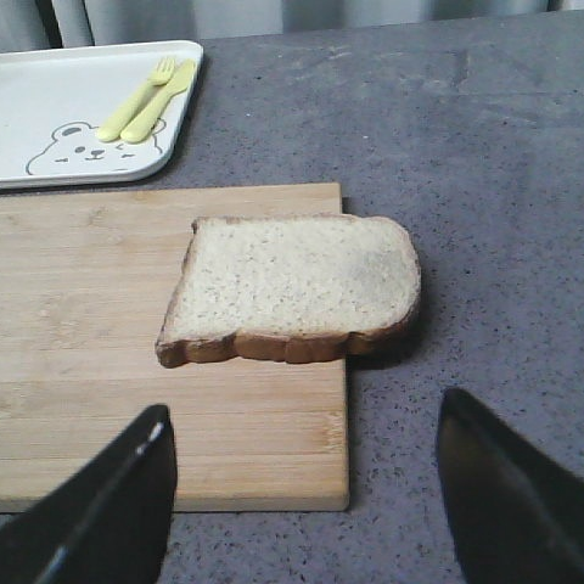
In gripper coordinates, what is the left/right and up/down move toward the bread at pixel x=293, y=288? Left 0.008 m and down 0.050 m
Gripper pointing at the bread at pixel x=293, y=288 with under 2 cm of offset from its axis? Nope
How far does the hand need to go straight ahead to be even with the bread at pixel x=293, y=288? Approx. 0.207 m
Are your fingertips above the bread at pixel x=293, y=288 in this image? Nope
